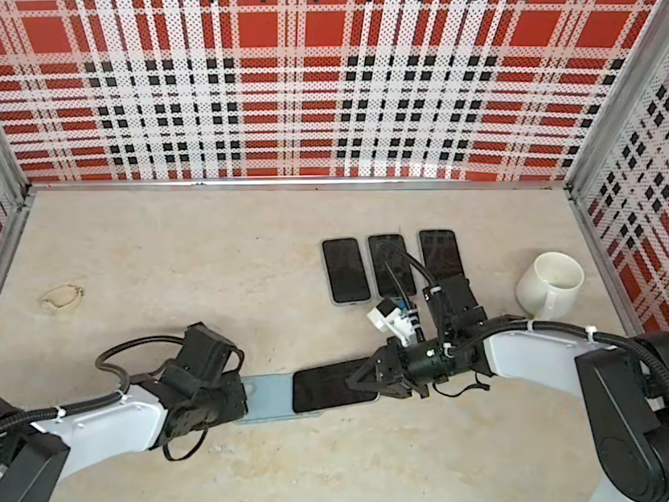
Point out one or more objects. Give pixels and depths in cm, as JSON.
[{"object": "blue case", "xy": [346, 271], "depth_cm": 108.1}]
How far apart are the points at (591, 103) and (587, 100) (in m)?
0.011
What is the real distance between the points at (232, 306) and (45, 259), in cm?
37.9
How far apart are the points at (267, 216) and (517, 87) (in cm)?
53.3
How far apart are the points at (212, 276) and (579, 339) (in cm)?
65.6
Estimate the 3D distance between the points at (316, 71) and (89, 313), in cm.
60.0
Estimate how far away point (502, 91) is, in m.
1.116
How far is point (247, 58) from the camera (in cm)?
105.8
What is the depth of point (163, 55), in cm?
104.6
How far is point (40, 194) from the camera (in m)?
1.233
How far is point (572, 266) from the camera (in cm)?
99.1
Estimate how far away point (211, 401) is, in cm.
78.3
